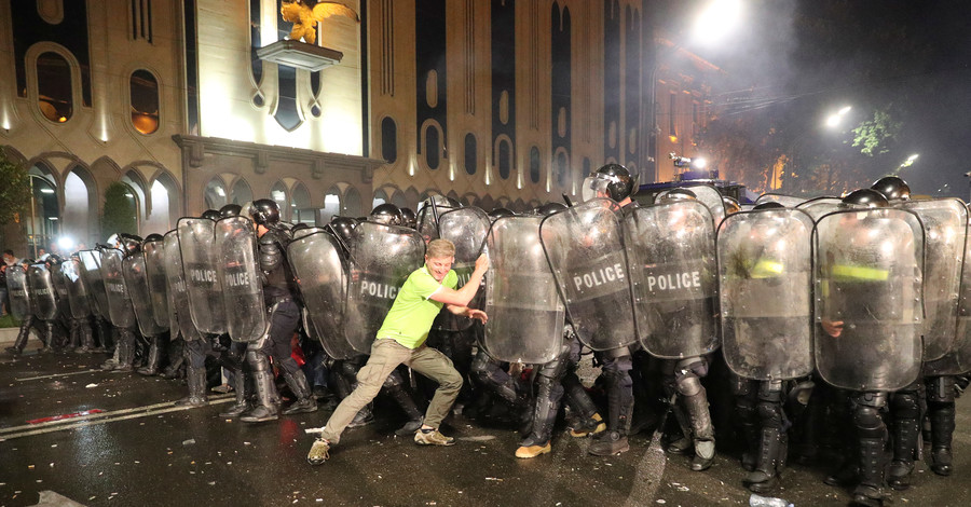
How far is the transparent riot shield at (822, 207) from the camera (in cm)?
463.7
